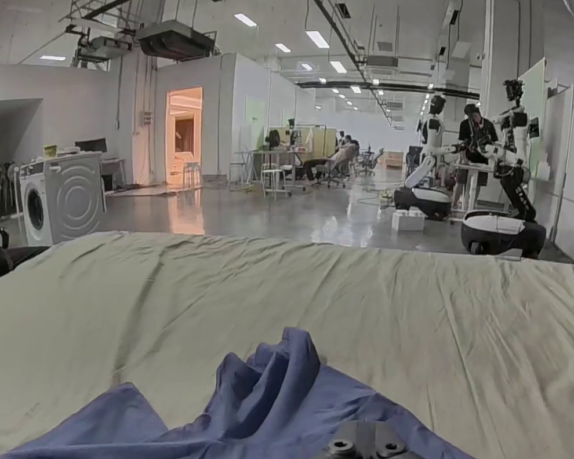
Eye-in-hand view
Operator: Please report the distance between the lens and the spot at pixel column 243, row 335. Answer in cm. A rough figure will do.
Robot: about 50 cm
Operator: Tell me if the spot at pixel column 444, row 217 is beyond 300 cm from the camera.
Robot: yes
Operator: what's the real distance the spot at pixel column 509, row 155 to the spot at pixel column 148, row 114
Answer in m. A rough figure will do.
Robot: about 7.63 m
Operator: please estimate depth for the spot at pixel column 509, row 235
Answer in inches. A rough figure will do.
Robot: about 84 in
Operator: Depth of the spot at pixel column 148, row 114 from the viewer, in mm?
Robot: about 7394 mm
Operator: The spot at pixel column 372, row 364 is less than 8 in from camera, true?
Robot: no
